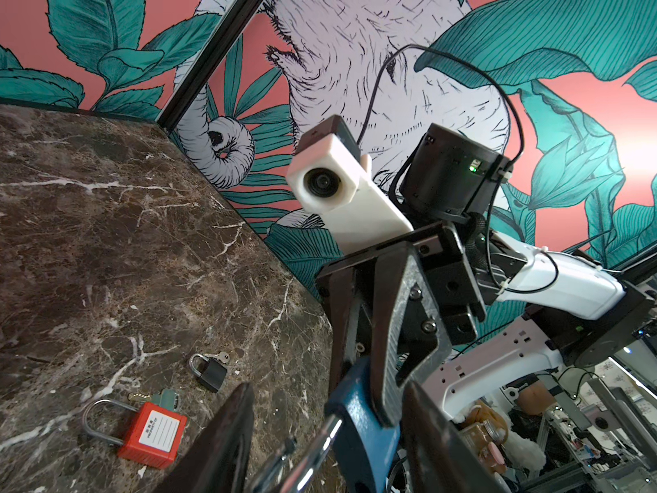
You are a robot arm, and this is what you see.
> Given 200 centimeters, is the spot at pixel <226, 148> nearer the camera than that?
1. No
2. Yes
2
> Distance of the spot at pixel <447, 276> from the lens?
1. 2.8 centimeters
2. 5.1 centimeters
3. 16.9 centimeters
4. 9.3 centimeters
3
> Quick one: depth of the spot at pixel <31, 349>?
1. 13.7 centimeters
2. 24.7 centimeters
2
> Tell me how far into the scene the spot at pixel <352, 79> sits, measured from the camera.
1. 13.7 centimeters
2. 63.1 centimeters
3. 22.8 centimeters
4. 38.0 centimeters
2
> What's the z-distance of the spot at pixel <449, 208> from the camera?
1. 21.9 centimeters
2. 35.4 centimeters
1
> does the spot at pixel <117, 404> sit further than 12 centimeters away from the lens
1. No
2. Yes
2
